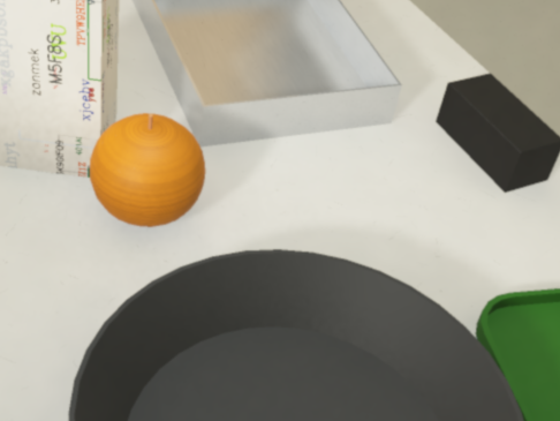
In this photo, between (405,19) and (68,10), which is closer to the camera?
(68,10)

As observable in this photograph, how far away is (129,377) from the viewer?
52.8 centimetres

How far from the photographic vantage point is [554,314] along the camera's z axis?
0.629 metres

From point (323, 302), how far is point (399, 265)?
0.086m

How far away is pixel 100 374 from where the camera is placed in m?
0.505

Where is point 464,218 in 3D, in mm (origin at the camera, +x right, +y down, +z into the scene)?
(134, 6, 692)

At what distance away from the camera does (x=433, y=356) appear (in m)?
0.560

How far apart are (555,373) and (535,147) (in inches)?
7.22

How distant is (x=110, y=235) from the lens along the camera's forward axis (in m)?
0.629

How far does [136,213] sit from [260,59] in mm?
248

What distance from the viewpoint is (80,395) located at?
1.582 ft

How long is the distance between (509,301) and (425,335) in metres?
0.090

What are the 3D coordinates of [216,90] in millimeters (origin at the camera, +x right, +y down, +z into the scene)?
(-51, -96, 761)

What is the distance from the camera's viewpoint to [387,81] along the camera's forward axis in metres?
0.757

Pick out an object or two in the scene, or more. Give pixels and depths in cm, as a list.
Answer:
- box (499, 132): 70.8 cm
- tray (259, 49): 81.3 cm

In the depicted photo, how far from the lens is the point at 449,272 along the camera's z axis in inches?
25.53
